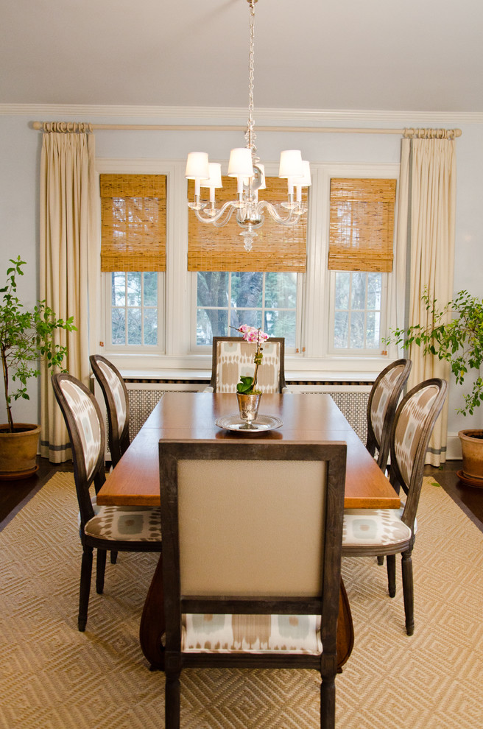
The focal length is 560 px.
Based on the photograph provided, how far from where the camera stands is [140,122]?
14.4 ft

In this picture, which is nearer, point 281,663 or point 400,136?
point 281,663

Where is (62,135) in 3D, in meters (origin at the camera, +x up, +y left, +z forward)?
(1.75, 1.37, 4.32)

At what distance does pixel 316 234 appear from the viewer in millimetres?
4469

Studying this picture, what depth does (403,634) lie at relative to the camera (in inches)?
91.6

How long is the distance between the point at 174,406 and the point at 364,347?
7.07 feet

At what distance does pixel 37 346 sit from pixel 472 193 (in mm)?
3592

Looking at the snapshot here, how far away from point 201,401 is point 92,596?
1143 mm

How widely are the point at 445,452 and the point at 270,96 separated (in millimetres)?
3058

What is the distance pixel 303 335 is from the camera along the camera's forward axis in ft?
15.1

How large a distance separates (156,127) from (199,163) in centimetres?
207

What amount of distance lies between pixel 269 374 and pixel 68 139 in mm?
2402

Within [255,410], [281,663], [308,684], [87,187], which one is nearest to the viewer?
[281,663]

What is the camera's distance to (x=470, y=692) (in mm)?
1987

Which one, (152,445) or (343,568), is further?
(343,568)

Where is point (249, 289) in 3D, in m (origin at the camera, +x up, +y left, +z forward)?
(0.62, -0.07, 4.64)

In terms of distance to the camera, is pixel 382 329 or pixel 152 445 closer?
pixel 152 445

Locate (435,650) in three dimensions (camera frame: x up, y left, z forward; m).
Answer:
(-1.13, -0.77, 2.22)

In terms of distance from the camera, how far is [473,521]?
3459 millimetres

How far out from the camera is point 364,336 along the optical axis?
466 cm

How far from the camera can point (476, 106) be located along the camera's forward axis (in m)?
4.16

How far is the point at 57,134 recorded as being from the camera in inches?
170

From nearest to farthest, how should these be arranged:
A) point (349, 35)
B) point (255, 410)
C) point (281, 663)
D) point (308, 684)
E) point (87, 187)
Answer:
1. point (281, 663)
2. point (308, 684)
3. point (255, 410)
4. point (349, 35)
5. point (87, 187)
